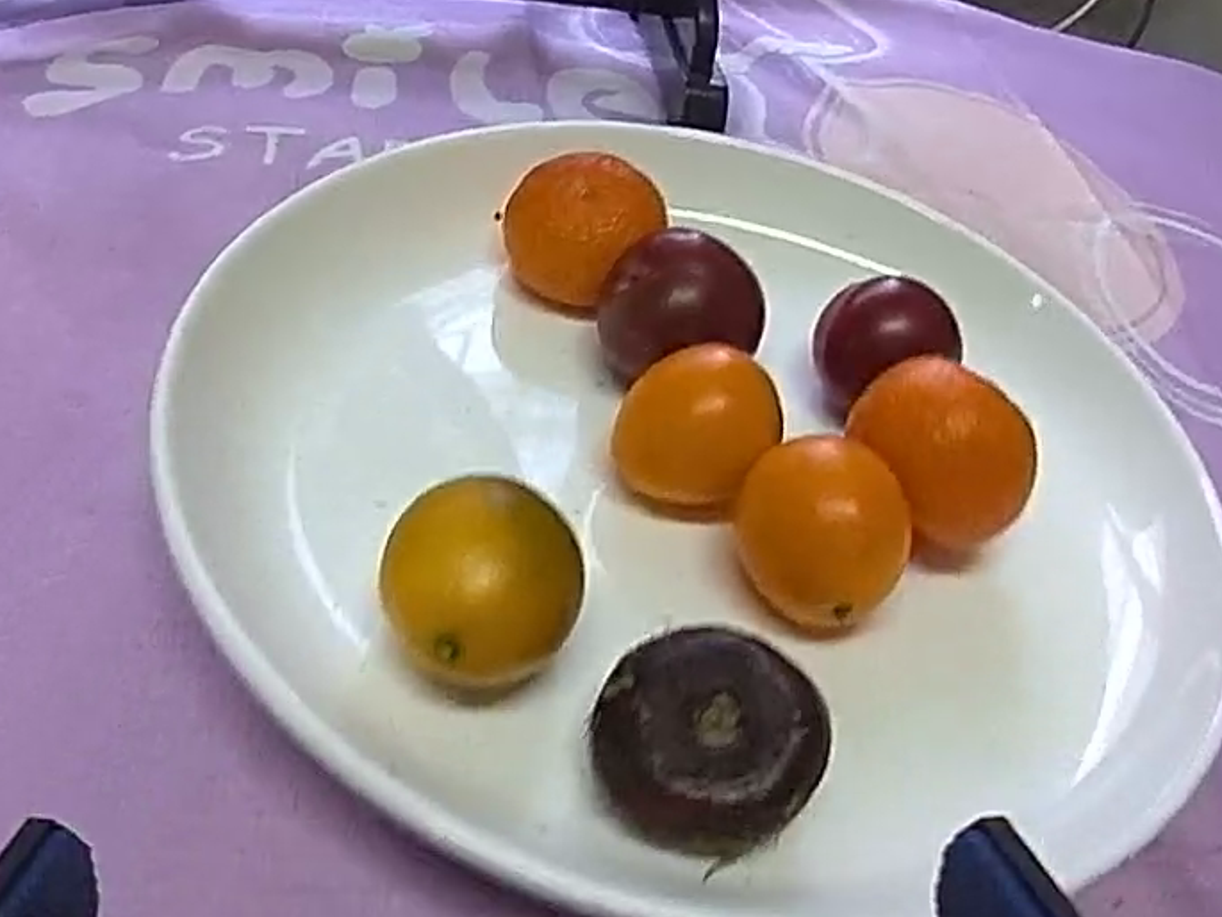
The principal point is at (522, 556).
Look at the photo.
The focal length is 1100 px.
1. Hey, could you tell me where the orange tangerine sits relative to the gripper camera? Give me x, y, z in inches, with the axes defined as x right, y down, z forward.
[3.7, -0.7, 8.8]
